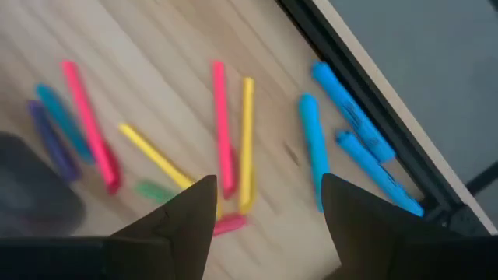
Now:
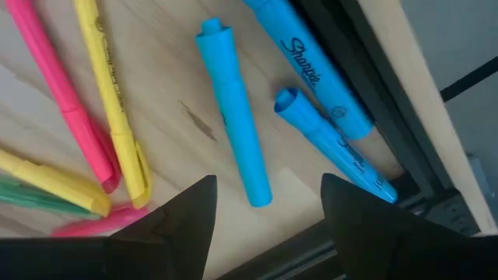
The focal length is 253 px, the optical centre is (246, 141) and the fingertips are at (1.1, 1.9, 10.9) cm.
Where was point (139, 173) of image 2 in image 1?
[250, 187]
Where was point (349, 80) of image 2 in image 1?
[377, 124]
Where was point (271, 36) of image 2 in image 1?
[335, 102]
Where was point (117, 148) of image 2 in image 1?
[241, 171]
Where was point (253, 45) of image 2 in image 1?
[325, 109]
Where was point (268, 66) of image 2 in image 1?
[332, 120]
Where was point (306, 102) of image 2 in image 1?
[354, 138]
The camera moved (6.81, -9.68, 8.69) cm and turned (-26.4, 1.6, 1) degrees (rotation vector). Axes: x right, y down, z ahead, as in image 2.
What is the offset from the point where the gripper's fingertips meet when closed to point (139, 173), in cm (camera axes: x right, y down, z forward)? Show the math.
Same point in image 1: (250, 187)
Lens distortion: small
With the camera's turn undone = (250, 187) rotated by (26.4, -1.6, -1) degrees = (243, 68)
Disparity in y = 68 - 173 = -105 px
Pixels from centre = 68 - 141 = -73 px
Depth = (focal length × move down - pixels from centre × move ahead) / disparity = (253 × (-9.68) - (-73) × 8.69) / (-105) = (-2449.04 - (-634.37)) / (-105) = -1814.67 / (-105) = 17.3 cm
Right of the camera = (x - centre x) × depth / focal length = (139 - 246) × 17.3 / 253 = -7.3 cm
Down from the camera = (y - centre y) × depth / focal length = (173 - 141) × 17.3 / 253 = 2.2 cm
Offset = (right, down, depth) - fingertips = (-7.3, 2.2, 17.3) - (1.1, 1.9, 10.9) = (-8.4, 0.3, 6.4) cm
Between the fingers? no
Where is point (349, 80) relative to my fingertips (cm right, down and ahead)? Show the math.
Same point in image 1: (377, 124)
Lens distortion: small
With the camera's turn undone = (377, 124) rotated by (26.4, -1.6, -1) degrees = (386, -8)
Disparity in y = -8 - 80 = -88 px
Pixels from centre = -8 - 141 = -149 px
Depth = (focal length × move down - pixels from centre × move ahead) / disparity = (253 × (-9.68) - (-149) × 8.69) / (-88) = (-2449.04 - (-1294.81)) / (-88) = -1154.23 / (-88) = 13.1 cm
Right of the camera = (x - centre x) × depth / focal length = (349 - 246) × 13.1 / 253 = 5.3 cm
Down from the camera = (y - centre y) × depth / focal length = (80 - 141) × 13.1 / 253 = -3.2 cm
Offset = (right, down, depth) - fingertips = (5.3, -3.2, 13.1) - (1.1, 1.9, 10.9) = (4.2, -5.1, 2.2) cm
Between the fingers? no
